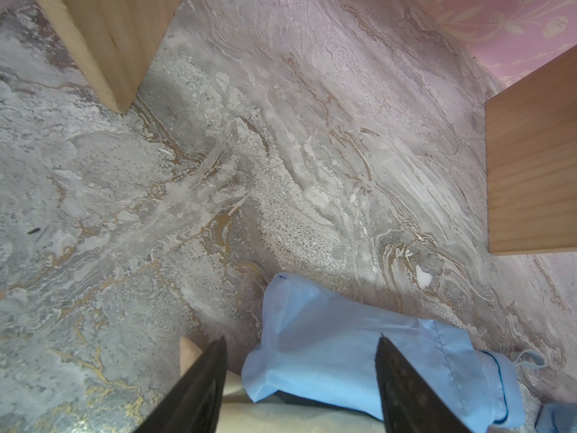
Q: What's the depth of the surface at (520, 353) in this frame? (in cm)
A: Roughly 25.1cm.
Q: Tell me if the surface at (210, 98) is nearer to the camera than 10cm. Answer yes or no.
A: no
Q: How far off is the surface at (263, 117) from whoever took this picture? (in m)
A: Roughly 0.214m from the viewpoint.
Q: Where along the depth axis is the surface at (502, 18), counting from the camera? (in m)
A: Roughly 0.309m.
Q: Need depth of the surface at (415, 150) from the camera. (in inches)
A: Looks like 10.3in.
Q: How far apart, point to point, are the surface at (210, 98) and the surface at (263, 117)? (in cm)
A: That's roughly 4.5cm.
